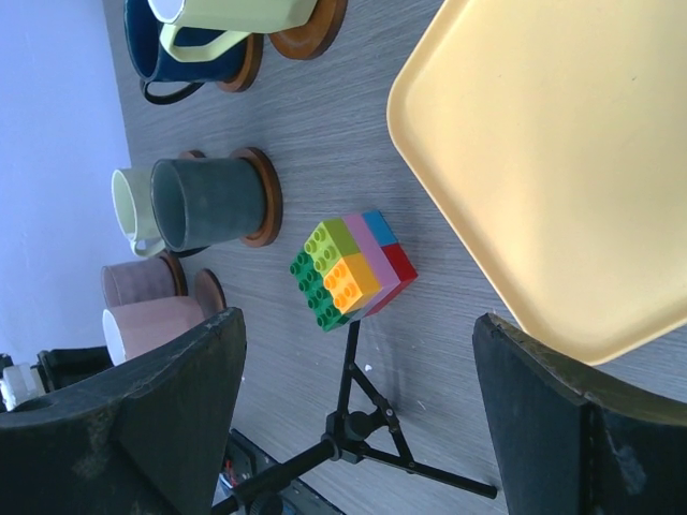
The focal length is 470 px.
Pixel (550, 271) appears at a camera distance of 269mm.
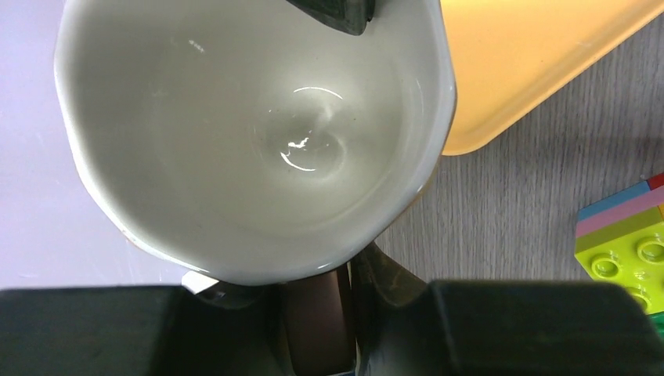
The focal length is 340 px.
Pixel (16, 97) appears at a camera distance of 291mm.
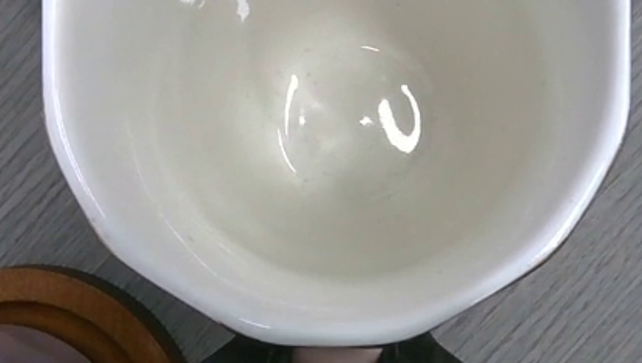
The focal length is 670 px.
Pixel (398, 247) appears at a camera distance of 115mm.
